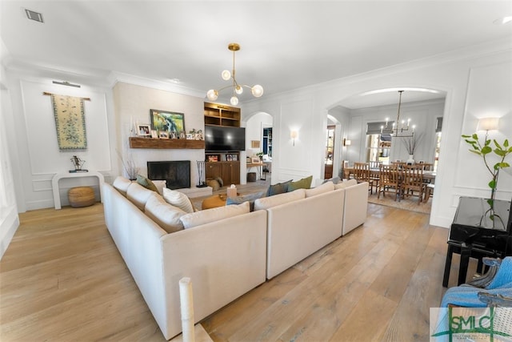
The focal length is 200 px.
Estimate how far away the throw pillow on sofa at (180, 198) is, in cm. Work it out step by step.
Edge pixels: (162, 191), (193, 207)
True size ≈ 35.6 cm
Size in the image = sqrt((193 - 162)^2 + (207 - 191)^2) = 35 px
Distance from the camera = focal length * true size / size in the image = 200 * 35.6 / 35 = 203.4 cm
